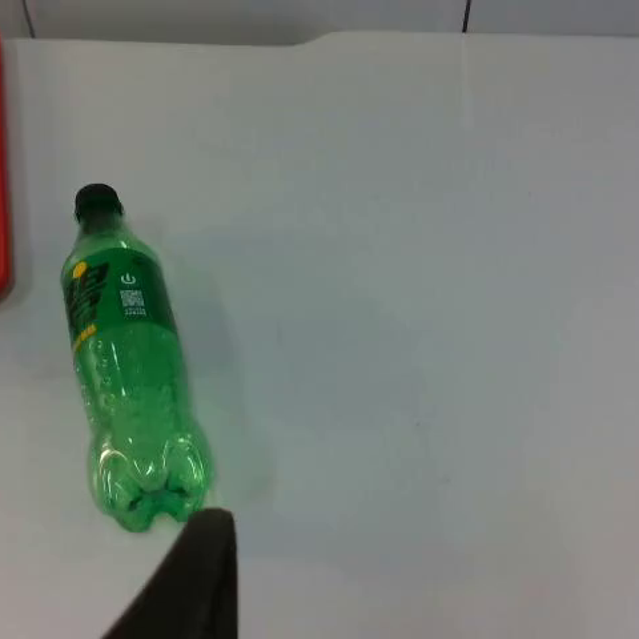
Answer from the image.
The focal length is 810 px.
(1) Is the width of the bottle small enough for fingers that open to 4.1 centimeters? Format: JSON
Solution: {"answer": false}
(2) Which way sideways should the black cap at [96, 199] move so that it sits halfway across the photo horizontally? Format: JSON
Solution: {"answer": "right"}
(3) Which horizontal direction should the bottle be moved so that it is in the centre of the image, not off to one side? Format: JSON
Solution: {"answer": "right"}
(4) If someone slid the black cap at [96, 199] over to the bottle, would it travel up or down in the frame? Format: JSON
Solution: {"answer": "down"}
